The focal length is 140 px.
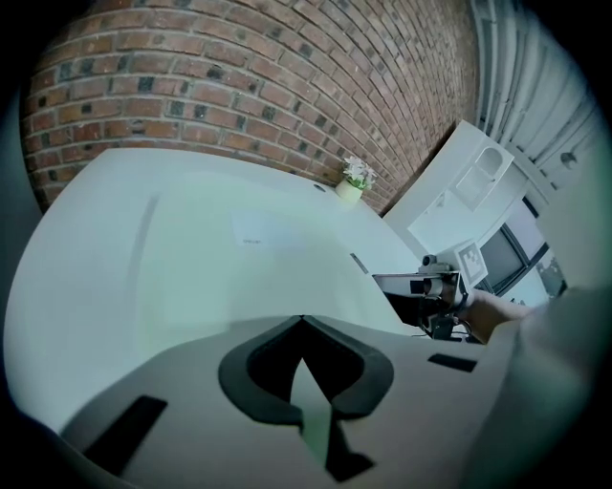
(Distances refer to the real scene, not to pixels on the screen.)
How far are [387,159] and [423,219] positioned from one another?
30.99 inches

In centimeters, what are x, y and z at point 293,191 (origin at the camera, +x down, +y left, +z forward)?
(-16.1, 3.6, 43.0)

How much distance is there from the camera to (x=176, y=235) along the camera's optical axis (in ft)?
0.51

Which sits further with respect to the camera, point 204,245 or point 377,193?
point 377,193

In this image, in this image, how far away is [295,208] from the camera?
1.186 ft

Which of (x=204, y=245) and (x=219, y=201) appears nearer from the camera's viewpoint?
(x=204, y=245)

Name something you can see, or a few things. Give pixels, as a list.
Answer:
- folder (260, 230)

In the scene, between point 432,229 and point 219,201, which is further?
point 432,229

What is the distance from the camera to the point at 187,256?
0.481 ft

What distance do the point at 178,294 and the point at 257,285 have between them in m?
0.09

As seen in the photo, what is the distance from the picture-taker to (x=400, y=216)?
118.4cm

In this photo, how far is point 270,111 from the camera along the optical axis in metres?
0.34

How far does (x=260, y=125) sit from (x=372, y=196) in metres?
0.94

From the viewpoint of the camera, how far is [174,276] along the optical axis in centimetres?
12.4

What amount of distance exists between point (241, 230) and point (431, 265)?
0.32 m

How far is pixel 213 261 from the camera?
162mm

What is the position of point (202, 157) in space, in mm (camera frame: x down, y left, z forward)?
(-242, 287, 317)

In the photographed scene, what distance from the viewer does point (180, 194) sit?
203 millimetres
